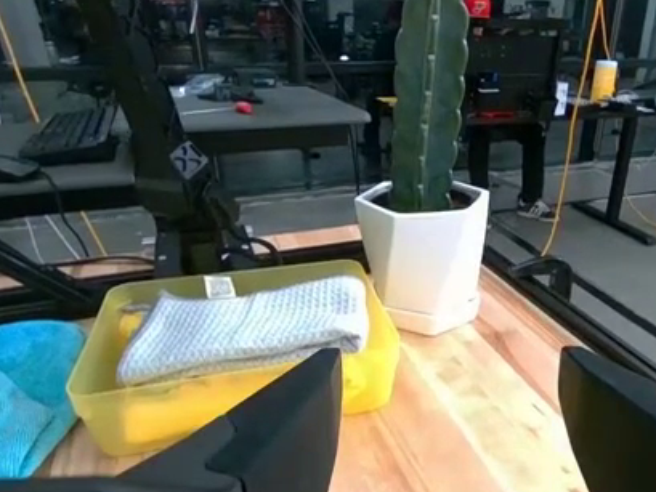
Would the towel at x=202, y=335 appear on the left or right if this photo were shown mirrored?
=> right
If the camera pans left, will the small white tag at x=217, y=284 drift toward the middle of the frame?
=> yes
